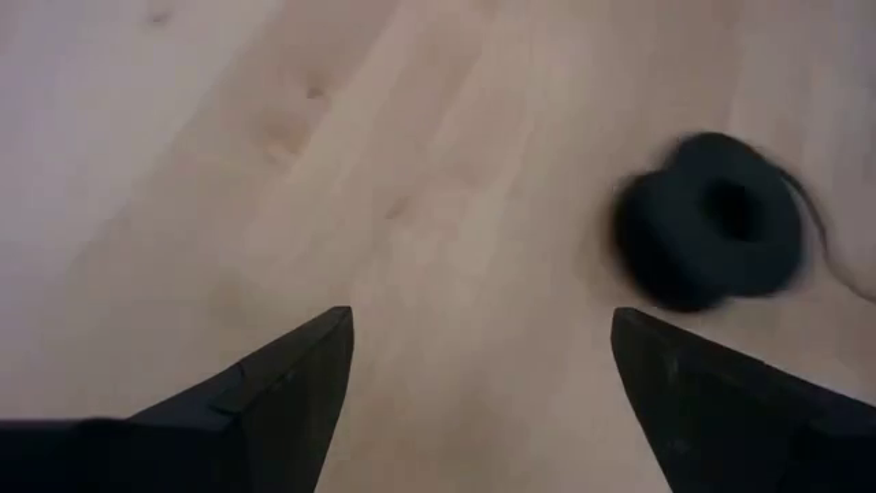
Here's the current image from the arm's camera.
Operator: For alignment with the round spool at [743, 264], what lateral step should the arm take? Roughly is fine.
Robot: 0.12 m to the right
Operator: Does the TCP fall short of the round spool at [743, 264] after 0.03 m along its heading? Yes or no?
Robot: yes
